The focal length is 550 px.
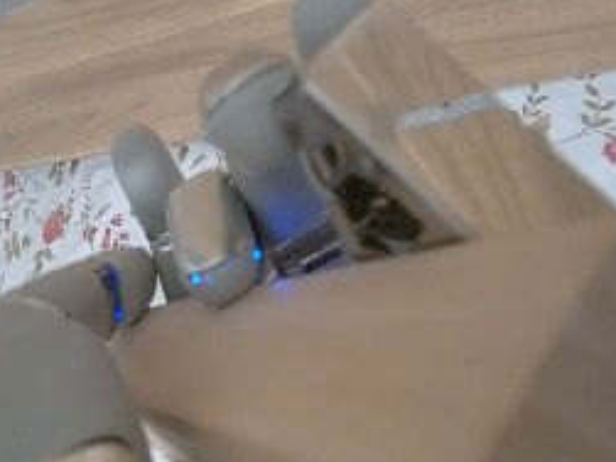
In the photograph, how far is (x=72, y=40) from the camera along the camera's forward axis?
504mm

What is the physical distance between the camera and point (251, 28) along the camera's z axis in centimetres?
47.9

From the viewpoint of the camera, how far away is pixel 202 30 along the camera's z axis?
485mm

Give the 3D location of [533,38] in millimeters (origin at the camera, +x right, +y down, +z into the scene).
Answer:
(162, -132, 480)

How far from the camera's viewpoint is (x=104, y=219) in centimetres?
73.0

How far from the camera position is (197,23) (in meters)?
0.48

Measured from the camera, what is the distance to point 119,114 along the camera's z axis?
0.62 meters

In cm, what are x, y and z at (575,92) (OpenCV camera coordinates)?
(20.7, -10.1, 52.0)

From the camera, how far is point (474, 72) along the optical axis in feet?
1.72

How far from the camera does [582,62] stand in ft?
1.66

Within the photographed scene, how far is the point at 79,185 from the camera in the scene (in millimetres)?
774
